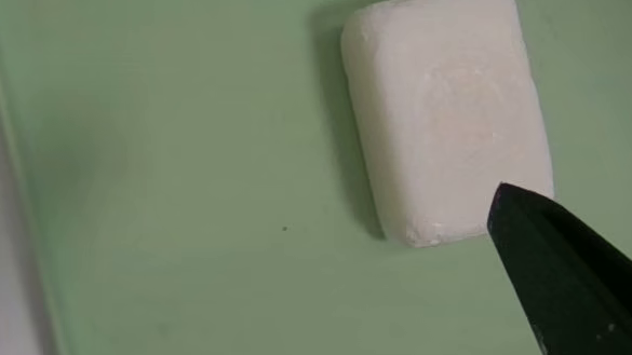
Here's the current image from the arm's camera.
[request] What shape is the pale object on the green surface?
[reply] It is a rectangular block with rounded corners.
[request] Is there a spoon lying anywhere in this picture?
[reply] No, there isn't.
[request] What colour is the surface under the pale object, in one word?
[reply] Green
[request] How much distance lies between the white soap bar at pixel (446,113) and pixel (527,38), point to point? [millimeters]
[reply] 67 mm
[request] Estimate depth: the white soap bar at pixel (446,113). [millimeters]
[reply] 251 mm
